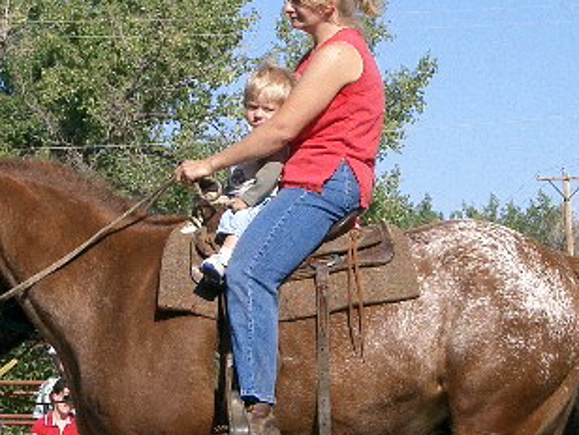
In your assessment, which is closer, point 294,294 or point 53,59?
point 294,294

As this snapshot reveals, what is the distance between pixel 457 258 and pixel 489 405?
73 cm

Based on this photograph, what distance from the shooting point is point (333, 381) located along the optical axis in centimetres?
874

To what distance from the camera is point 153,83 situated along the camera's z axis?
56.9 metres

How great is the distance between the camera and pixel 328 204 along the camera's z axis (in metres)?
8.79

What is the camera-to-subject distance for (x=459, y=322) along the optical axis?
8.81m

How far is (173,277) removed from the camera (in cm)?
888

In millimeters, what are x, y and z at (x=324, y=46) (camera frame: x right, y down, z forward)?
(166, -817, 8860)

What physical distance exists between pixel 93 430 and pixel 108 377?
11.1 inches

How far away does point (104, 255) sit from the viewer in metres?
9.31

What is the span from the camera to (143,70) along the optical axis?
186ft

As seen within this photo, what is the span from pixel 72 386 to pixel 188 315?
2.65 feet

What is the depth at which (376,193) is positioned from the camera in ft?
197

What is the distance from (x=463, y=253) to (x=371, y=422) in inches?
37.1

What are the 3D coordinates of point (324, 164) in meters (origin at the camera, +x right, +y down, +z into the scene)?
(0.17, -0.25, 8.84)

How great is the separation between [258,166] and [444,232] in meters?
0.99

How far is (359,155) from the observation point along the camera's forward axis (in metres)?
8.95

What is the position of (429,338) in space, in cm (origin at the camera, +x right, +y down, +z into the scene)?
(67, 57, 880)

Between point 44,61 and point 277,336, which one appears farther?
point 44,61

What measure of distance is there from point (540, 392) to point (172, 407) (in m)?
1.78

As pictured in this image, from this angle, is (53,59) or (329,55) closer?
(329,55)
